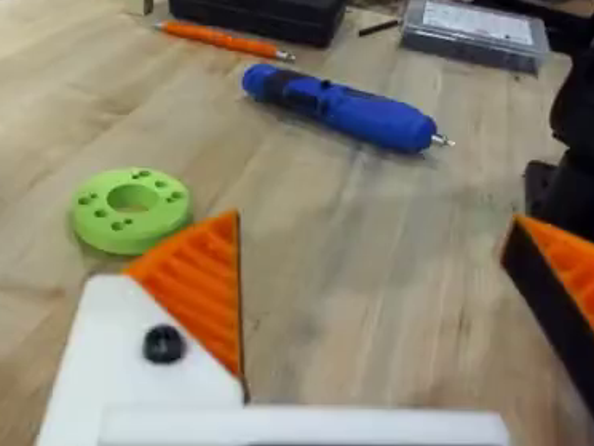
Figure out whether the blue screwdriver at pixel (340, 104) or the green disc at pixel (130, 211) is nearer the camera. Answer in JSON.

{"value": "green disc"}

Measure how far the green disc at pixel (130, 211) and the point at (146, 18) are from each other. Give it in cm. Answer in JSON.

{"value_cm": 44.4}

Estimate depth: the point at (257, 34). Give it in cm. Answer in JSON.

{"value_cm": 78.2}

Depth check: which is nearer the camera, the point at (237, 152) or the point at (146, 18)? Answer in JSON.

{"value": "point at (237, 152)"}

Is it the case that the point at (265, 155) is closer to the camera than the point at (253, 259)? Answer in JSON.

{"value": false}

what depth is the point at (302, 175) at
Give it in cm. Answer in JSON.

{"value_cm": 52.1}

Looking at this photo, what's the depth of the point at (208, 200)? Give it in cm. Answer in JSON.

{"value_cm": 46.8}

